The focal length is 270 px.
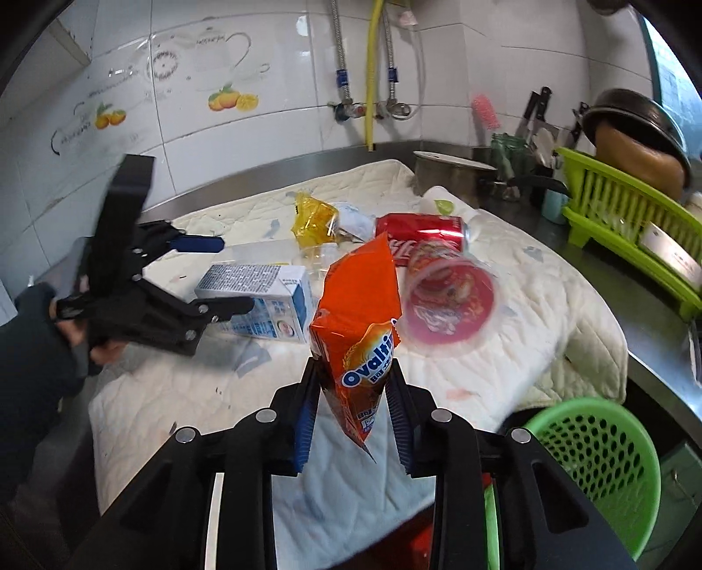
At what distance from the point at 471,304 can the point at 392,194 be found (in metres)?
0.425

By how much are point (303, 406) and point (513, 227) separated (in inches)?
19.46

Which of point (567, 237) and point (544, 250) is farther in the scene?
point (567, 237)

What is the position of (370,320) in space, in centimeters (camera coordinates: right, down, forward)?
(0.7, 0.8, 9.6)

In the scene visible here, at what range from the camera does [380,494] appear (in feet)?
0.464

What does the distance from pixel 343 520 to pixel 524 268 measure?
349mm

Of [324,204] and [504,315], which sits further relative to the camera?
[324,204]

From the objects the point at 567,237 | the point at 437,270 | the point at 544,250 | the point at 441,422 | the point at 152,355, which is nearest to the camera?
the point at 441,422

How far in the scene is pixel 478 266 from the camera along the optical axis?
19.2cm

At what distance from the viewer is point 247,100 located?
0.386m

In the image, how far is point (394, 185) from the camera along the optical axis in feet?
1.997

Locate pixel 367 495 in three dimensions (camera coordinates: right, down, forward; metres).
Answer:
(0.011, 0.127, 0.141)

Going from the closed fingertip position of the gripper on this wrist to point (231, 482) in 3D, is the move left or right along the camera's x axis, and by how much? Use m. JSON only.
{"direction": "left", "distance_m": 0.029}

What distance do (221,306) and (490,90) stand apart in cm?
80.5

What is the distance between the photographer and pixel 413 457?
64 mm

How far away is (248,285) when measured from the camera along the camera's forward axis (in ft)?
0.736

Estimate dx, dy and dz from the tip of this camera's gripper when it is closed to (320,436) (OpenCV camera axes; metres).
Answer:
(-0.022, 0.063, 0.047)

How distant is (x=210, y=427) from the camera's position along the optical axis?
0.180 m

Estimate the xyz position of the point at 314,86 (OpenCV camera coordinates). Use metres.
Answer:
(-0.075, -0.451, 0.438)

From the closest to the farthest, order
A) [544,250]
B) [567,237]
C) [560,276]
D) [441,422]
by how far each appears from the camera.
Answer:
[441,422] < [560,276] < [544,250] < [567,237]

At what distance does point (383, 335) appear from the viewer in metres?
0.093

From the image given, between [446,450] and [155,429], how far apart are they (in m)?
0.240

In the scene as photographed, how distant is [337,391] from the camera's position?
10.5 centimetres

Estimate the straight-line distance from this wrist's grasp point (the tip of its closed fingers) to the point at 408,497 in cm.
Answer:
10.6

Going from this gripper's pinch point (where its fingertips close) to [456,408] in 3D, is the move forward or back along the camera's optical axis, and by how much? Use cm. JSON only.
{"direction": "forward", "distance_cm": 5.3}

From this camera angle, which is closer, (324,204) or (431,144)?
(324,204)

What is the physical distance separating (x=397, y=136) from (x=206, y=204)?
0.507 meters
